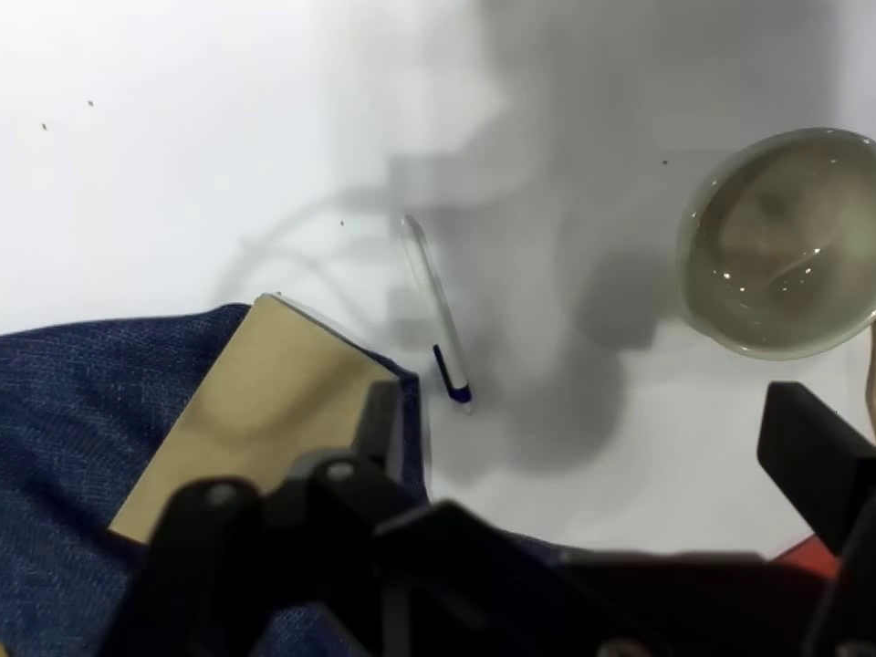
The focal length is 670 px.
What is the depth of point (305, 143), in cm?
39.5
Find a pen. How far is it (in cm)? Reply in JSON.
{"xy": [445, 349], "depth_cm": 44.3}
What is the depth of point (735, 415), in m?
0.471
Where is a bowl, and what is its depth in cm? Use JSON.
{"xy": [798, 224], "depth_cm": 40.9}
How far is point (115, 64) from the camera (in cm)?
37.4
